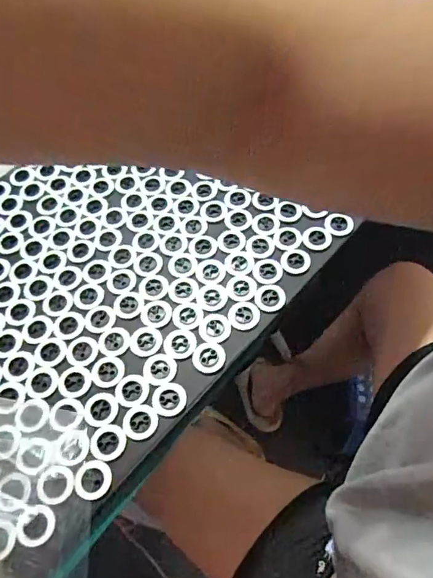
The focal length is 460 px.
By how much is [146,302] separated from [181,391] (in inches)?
3.82

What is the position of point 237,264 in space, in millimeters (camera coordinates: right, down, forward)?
(21, -22, 454)

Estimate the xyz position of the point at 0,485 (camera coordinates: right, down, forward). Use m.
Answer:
(-0.164, 0.151, 0.355)

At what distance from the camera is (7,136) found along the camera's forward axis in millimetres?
161

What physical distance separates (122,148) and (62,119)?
22 millimetres

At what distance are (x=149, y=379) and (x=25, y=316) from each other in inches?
5.44

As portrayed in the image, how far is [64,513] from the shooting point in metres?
0.342

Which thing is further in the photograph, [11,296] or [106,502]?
[11,296]

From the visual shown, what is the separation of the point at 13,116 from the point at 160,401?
272 mm

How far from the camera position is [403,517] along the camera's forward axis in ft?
0.888

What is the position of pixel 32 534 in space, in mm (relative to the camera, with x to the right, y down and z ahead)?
(-134, 180, 335)

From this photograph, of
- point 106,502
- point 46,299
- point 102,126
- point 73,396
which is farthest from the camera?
point 46,299

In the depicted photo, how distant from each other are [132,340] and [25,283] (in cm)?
13.0

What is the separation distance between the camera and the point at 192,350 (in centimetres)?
40.8

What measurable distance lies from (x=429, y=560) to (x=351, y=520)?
7.8 cm

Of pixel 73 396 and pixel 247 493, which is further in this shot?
pixel 247 493

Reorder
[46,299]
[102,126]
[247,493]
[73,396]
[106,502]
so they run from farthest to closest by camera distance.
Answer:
1. [247,493]
2. [46,299]
3. [73,396]
4. [106,502]
5. [102,126]

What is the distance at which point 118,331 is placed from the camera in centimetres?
42.3

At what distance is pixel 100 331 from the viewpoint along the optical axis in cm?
42.6

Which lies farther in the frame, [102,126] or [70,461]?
[70,461]

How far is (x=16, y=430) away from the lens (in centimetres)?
38.0

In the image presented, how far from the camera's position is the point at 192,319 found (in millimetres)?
427

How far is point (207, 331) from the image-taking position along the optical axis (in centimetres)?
41.9
